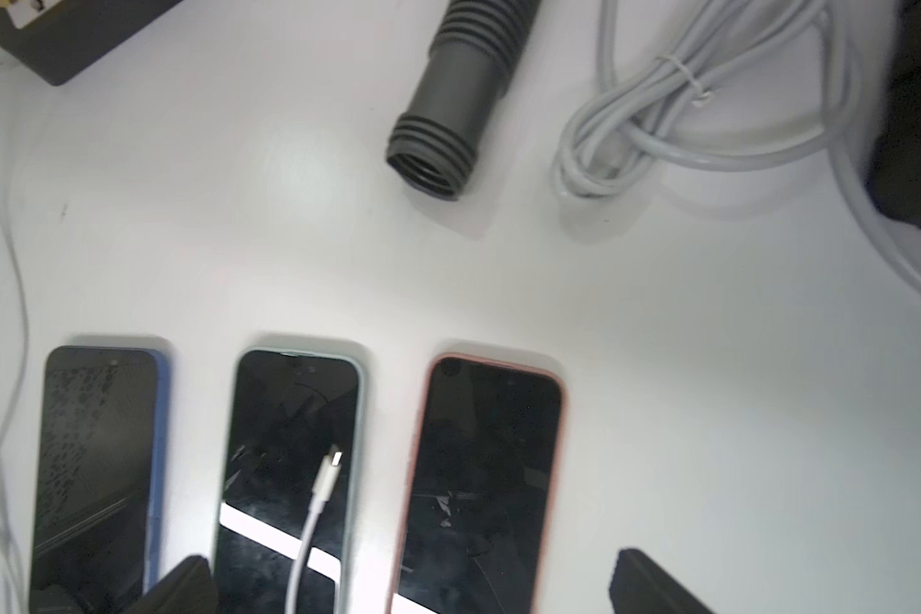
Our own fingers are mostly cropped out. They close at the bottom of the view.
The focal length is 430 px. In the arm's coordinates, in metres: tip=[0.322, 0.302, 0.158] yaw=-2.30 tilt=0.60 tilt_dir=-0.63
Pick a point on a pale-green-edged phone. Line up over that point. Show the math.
Pale-green-edged phone: at (280, 489)
Where the gripper would land: (427, 474)
Offset right in the image ≈ -0.079 m
Offset up in the image ≈ -0.009 m
Image right, in the arm's axes = (cos(yaw), sin(yaw)) = (cos(-2.30), sin(-2.30)) = (-0.666, -0.746)
Image up, in the arm's axes = (-sin(yaw), cos(yaw)) = (0.746, -0.666)
Move = offset right * image right + offset up * image up = -0.079 * (-0.666, -0.746) + (-0.009) * (0.746, -0.666) = (0.046, 0.065) m
Target = tip + move = (0.322, 0.302) + (0.046, 0.065) = (0.368, 0.367) m
Length of the move = sqrt(0.046^2 + 0.065^2) = 0.080 m
Lined up before moving (within 0.02 m)? 0.080 >= 0.02, so no
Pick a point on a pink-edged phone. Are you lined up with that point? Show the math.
Pink-edged phone: at (478, 510)
Where the gripper would land: (427, 474)
Offset right in the image ≈ 0.027 m
Offset up in the image ≈ -0.016 m
Image right, in the arm's axes = (cos(yaw), sin(yaw)) = (cos(-2.30), sin(-2.30)) = (-0.666, -0.746)
Image up, in the arm's axes = (-sin(yaw), cos(yaw)) = (0.746, -0.666)
Move = offset right * image right + offset up * image up = 0.027 * (-0.666, -0.746) + (-0.016) * (0.746, -0.666) = (-0.030, -0.009) m
Target = tip + move = (0.322, 0.302) + (-0.030, -0.009) = (0.292, 0.293) m
Length of the move = sqrt((-0.030)^2 + (-0.009)^2) = 0.031 m
Lined up (within 0.02 m)? 0.031 >= 0.02, so no
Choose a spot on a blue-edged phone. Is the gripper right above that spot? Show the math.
Blue-edged phone: at (95, 482)
Where the gripper would land: (427, 474)
Offset right in the image ≈ -0.186 m
Offset up in the image ≈ -0.008 m
Image right, in the arm's axes = (cos(yaw), sin(yaw)) = (cos(-2.30), sin(-2.30)) = (-0.666, -0.746)
Image up, in the arm's axes = (-sin(yaw), cos(yaw)) = (0.746, -0.666)
Move = offset right * image right + offset up * image up = -0.186 * (-0.666, -0.746) + (-0.008) * (0.746, -0.666) = (0.118, 0.144) m
Target = tip + move = (0.322, 0.302) + (0.118, 0.144) = (0.440, 0.446) m
Length of the move = sqrt(0.118^2 + 0.144^2) = 0.186 m
Lined up (within 0.02 m)? 0.186 >= 0.02, so no
